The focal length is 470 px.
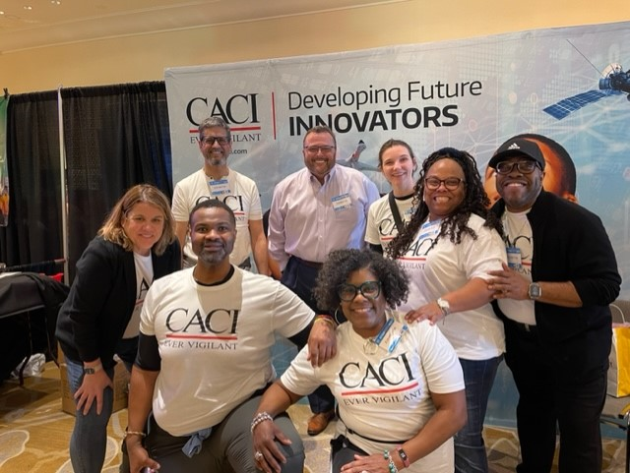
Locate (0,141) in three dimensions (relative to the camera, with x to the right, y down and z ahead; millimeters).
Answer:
(-2942, -893, 4391)

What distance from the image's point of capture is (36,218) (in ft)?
14.6

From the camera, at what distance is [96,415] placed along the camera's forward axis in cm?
192

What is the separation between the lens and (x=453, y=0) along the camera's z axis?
331 cm

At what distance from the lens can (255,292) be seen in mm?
1718

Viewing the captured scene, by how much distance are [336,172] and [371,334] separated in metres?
1.39

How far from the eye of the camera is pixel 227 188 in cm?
275

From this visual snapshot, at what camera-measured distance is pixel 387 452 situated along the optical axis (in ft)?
4.51

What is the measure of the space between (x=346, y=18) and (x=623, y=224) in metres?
2.37

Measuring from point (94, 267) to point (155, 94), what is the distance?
8.25ft

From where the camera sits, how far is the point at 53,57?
14.4 feet

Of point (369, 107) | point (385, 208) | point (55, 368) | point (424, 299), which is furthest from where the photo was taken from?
point (55, 368)

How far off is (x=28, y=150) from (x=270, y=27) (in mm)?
2583

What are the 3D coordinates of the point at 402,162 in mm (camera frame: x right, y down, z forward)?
(454, -385, 2445)

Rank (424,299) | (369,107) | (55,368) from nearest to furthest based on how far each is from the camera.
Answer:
(424,299)
(369,107)
(55,368)

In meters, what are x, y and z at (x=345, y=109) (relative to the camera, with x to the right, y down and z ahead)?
(0.19, -0.80, 2.95)

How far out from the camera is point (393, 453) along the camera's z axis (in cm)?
136

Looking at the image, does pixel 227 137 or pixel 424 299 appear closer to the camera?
pixel 424 299

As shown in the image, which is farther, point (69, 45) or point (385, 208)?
point (69, 45)

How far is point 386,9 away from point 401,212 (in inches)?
76.0

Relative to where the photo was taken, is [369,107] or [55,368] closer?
[369,107]

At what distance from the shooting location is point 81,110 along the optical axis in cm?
414

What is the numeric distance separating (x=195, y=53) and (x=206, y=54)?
10 centimetres
